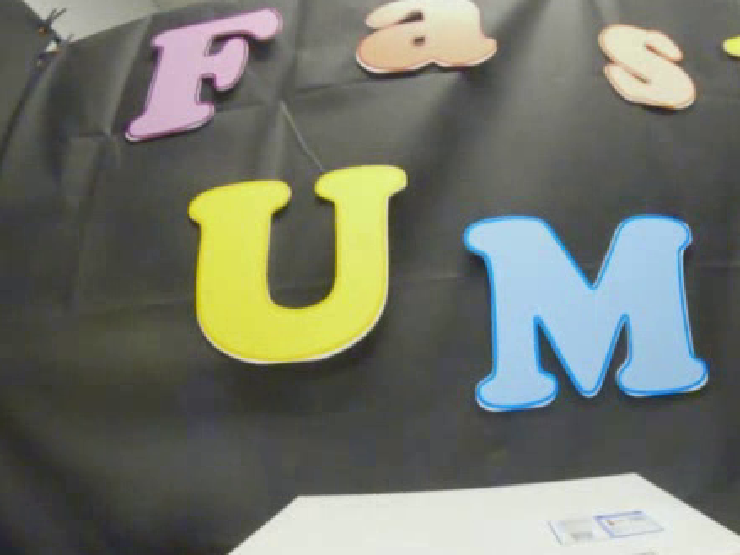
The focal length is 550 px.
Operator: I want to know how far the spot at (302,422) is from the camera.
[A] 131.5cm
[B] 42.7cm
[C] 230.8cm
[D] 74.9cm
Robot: D
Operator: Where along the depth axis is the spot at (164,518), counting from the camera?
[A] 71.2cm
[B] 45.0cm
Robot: A
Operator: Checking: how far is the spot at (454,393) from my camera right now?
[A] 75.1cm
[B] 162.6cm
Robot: A
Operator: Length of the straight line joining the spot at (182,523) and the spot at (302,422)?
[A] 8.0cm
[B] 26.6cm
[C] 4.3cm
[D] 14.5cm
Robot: B
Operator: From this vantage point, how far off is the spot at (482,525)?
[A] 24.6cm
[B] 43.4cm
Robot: B
